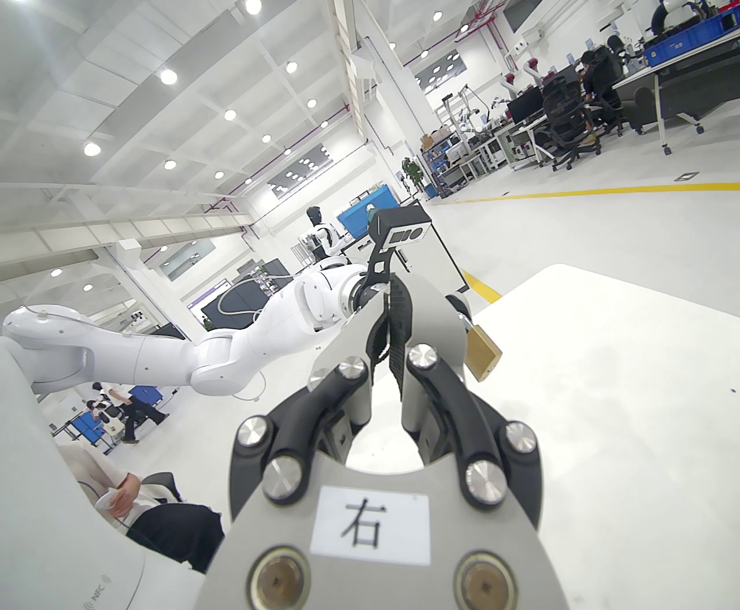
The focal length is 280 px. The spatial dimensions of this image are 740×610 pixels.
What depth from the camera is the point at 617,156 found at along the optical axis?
9.784 ft

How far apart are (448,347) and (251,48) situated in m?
5.481

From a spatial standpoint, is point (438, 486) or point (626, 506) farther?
point (626, 506)

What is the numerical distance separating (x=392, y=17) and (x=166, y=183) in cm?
542.6

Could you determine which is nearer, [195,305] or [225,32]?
[225,32]

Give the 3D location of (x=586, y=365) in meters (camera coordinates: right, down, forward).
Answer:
(0.281, 0.099, 0.359)

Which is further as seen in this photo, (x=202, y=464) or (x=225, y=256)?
(x=225, y=256)

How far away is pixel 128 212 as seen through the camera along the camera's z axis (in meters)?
5.049

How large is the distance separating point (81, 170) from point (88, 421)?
4.312m

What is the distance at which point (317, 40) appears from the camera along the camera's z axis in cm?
452.8

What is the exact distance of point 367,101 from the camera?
20.899 ft

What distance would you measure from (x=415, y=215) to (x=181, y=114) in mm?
5629

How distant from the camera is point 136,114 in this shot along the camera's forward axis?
3.581 m

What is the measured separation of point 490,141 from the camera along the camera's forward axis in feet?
17.857

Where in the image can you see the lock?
(481, 352)

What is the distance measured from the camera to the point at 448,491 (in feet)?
0.211

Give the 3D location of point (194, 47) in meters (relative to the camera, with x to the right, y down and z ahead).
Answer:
(-2.330, -3.131, 3.243)

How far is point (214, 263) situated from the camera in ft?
21.976
